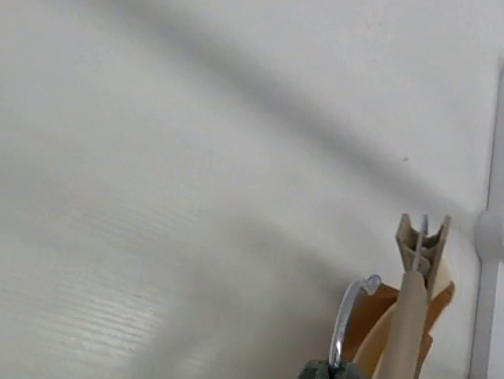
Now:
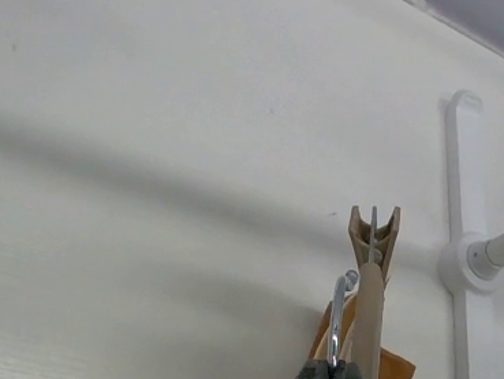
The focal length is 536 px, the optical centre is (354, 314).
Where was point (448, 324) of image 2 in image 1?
[474, 290]
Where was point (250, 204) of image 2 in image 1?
[339, 131]
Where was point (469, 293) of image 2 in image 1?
[501, 264]
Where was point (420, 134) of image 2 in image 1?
[479, 90]
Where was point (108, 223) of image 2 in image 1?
[207, 122]
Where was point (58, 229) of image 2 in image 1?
[155, 117]
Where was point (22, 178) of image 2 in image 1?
[120, 40]
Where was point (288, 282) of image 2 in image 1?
[362, 225]
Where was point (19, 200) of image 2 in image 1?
[115, 68]
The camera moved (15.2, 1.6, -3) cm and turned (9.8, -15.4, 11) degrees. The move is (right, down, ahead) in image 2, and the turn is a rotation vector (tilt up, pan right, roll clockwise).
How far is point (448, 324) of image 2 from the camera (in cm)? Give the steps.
Match in image 1: (474, 290)
Lens distortion: small
With the camera's turn undone = (474, 290) rotated by (-9.8, 15.4, -11) degrees = (641, 344)
Shift in x = 641 - 448 = 193 px
Pixels from centre = 641 - 354 = 287 px
Depth = (focal length * move right - pixels from centre * move ahead) / shift = (536 * 15.2 - 287 * (-3)) / 193 = (8147.2 - (-861)) / 193 = 9008.2 / 193 = 46.7 cm
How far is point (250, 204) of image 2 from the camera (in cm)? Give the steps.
Match in image 1: (339, 131)
Lens distortion: small
With the camera's turn undone = (339, 131) rotated by (-9.8, 15.4, -11) degrees = (457, 218)
Shift in x = 457 - 250 = 207 px
Pixels from centre = 457 - 354 = 103 px
Depth = (focal length * move right - pixels from centre * move ahead) / shift = (536 * 15.2 - 103 * (-3)) / 207 = (8147.2 - (-309)) / 207 = 8456.2 / 207 = 40.9 cm
